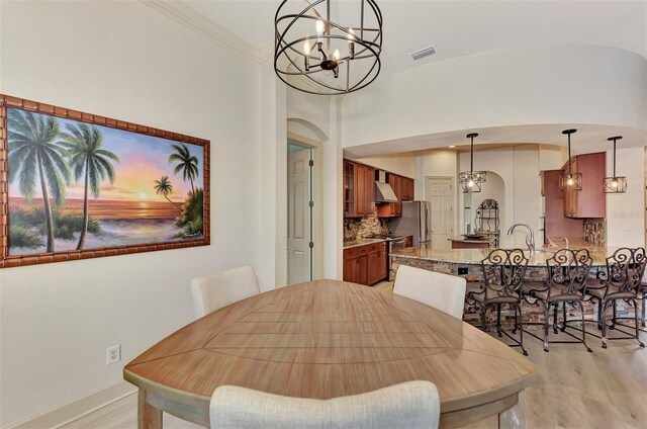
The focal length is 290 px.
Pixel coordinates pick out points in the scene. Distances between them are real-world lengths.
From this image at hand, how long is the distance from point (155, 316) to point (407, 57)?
347cm

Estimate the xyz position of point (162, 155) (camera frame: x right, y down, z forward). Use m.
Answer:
(-1.28, -0.47, 2.27)

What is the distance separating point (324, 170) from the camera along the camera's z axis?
408 cm

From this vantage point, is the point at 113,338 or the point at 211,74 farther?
the point at 211,74

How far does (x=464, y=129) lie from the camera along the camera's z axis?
3109 millimetres

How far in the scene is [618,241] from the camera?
4.04m

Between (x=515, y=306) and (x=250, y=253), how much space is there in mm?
2888

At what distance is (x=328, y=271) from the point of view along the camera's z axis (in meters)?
4.07

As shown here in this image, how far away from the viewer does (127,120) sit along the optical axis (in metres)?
2.10

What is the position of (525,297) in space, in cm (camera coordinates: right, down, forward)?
(241, 100, 341)

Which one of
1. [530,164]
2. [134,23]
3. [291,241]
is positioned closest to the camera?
[134,23]

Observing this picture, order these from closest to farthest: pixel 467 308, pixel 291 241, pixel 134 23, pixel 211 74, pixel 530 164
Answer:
pixel 134 23, pixel 211 74, pixel 467 308, pixel 291 241, pixel 530 164

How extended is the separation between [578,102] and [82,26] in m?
4.24

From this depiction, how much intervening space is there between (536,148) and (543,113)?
15.8 feet

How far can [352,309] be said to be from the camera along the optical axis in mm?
1630

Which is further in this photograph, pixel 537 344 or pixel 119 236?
pixel 537 344

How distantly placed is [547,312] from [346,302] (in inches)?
95.6

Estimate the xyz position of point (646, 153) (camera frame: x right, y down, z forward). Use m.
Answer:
(4.29, -0.81, 3.80)

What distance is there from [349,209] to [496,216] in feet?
18.1

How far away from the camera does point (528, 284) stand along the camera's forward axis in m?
3.12

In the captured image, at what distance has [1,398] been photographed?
1584 mm

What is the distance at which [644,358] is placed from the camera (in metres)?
2.66
